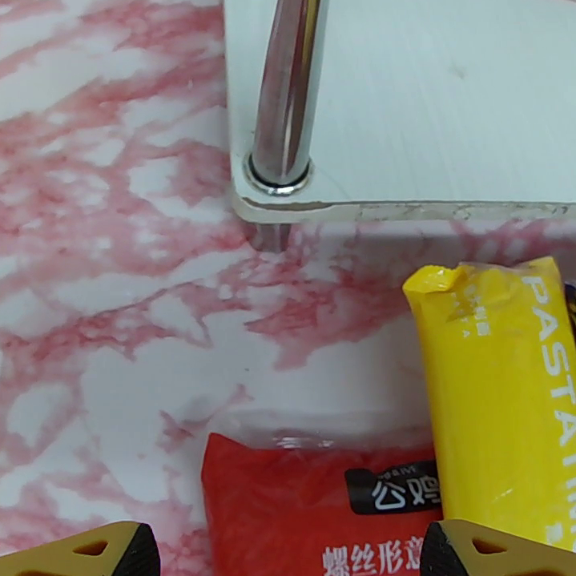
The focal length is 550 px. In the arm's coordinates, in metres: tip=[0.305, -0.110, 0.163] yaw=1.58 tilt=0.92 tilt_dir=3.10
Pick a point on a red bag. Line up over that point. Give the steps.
Red bag: at (285, 500)
Going straight down, the gripper lands at: (238, 525)
Gap right in the picture ≈ 0.018 m
Gap up in the picture ≈ 0.011 m
Picture right, in the arm's axes = (cos(yaw), sin(yaw)) = (cos(1.58), sin(1.58)) = (-0.009, 1.000)
Picture up, in the arm's axes = (-sin(yaw), cos(yaw)) = (-1.000, -0.009)
Move = gap right · picture right + gap up · picture up = 0.018 · (-0.009, 1.000) + 0.011 · (-1.000, -0.009) = (-0.011, 0.018) m
Goal = tip + move = (0.305, -0.110) + (-0.011, 0.018) = (0.294, -0.092) m
Length of the move = √((-0.011)² + 0.018²) = 0.021 m
Lined up to begin with (within 0.02 m)? 0.021 ≥ 0.02, so no
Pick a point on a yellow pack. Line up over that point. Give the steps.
Yellow pack: at (503, 380)
Going straight down, the gripper lands at: (238, 525)
Gap right in the picture ≈ 0.101 m
Gap up in the picture ≈ 0.050 m
Picture right, in the arm's axes = (cos(yaw), sin(yaw)) = (cos(1.58), sin(1.58)) = (-0.009, 1.000)
Picture up, in the arm's axes = (-sin(yaw), cos(yaw)) = (-1.000, -0.009)
Move = gap right · picture right + gap up · picture up = 0.101 · (-0.009, 1.000) + 0.050 · (-1.000, -0.009) = (-0.051, 0.101) m
Goal = tip + move = (0.305, -0.110) + (-0.051, 0.101) = (0.254, -0.009) m
Length of the move = √((-0.051)² + 0.101²) = 0.113 m
Lined up to begin with (within 0.02 m)? 0.113 ≥ 0.02, so no
